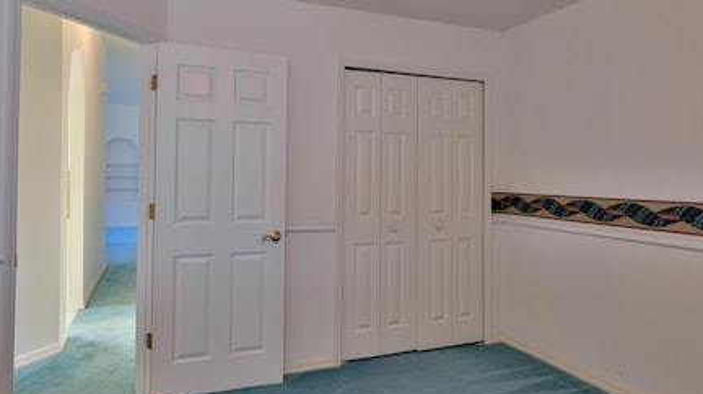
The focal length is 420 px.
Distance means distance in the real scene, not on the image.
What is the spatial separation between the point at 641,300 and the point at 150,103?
9.84 ft

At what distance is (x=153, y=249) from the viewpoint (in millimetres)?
2370

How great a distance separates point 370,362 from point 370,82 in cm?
195

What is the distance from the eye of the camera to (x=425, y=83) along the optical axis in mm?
3128

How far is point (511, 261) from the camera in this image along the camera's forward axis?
335 cm

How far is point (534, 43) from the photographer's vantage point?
313cm

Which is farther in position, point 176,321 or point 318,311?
point 318,311

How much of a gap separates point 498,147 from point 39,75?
3376 millimetres

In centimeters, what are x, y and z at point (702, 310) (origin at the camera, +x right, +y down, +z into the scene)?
(175, 56, 223)

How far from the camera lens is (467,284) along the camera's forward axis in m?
3.34

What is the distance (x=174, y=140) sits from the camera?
2373 millimetres

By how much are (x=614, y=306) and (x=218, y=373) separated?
2.38 meters

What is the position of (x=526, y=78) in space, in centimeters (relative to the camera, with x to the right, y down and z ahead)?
(132, -90, 323)

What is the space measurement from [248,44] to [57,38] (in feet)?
4.72

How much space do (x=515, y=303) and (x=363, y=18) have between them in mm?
2395

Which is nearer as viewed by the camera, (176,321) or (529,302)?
(176,321)

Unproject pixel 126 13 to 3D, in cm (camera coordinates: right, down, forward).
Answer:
(-121, -98, 215)

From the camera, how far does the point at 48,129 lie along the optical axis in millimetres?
2820

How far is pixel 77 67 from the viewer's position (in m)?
3.45

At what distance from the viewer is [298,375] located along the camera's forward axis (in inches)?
108

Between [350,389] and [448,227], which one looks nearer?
[350,389]
